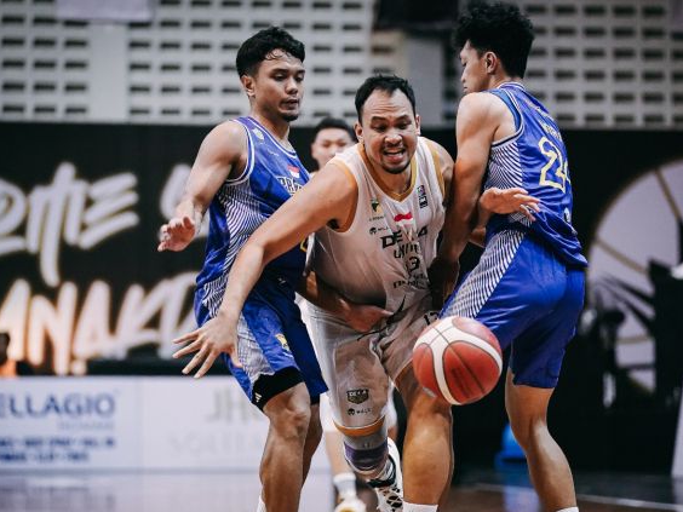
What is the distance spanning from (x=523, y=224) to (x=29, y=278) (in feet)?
55.8

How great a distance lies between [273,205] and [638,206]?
55.3 feet

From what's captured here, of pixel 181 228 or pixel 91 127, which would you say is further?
pixel 91 127

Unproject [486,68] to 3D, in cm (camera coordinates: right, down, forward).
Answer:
(57, -75, 825)

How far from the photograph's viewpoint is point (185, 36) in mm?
25255

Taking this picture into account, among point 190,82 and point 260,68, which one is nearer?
point 260,68

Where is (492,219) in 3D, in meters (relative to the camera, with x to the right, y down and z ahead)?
(0.58, -0.14, 7.99)

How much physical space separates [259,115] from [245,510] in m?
4.15

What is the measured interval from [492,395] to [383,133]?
50.1 feet

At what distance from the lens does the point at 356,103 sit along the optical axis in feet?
26.8

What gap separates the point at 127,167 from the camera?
2435cm

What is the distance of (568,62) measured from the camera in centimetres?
2572

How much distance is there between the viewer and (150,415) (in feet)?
65.9

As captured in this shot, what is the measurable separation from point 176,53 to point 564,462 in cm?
1786

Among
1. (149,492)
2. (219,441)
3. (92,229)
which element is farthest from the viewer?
(92,229)

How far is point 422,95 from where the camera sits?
2439cm

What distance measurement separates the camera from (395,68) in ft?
83.2

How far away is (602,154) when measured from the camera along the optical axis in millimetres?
24775

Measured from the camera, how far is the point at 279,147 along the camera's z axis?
28.0 feet

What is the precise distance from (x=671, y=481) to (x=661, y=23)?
33.0 ft

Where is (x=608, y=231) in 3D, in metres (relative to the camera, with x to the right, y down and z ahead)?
(3.16, -0.29, 24.61)

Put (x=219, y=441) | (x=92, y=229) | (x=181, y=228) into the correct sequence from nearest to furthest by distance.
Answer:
1. (x=181, y=228)
2. (x=219, y=441)
3. (x=92, y=229)

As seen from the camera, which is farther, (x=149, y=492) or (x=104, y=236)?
(x=104, y=236)
